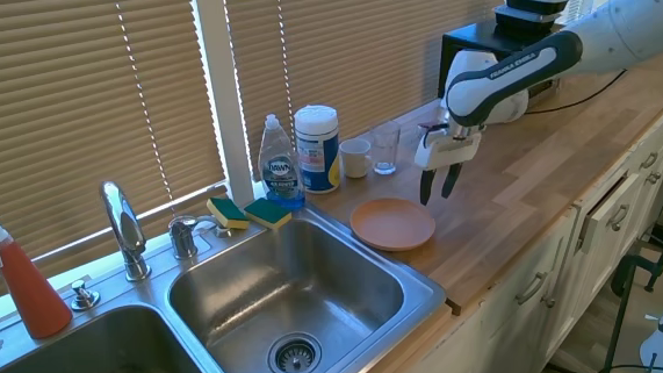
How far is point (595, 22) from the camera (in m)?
0.722
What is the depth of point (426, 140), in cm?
96.3
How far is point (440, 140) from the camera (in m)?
0.972
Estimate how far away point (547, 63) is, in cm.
74.8
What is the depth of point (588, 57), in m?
0.727
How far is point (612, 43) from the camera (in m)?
0.708
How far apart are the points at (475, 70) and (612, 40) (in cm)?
27.4
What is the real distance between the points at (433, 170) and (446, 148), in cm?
5.5
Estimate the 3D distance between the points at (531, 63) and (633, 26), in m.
0.149
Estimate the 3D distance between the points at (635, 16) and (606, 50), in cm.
6.0
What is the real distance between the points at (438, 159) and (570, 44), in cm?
36.1
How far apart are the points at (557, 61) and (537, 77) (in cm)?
4.0
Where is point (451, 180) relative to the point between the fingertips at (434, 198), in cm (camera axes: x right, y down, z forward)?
4.0, -4.1, 0.8
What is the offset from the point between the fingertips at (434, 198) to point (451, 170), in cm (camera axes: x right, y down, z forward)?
3.9, -6.5, 0.4
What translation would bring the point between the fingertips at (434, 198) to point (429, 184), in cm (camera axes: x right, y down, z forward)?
-2.4, -3.6, -6.5
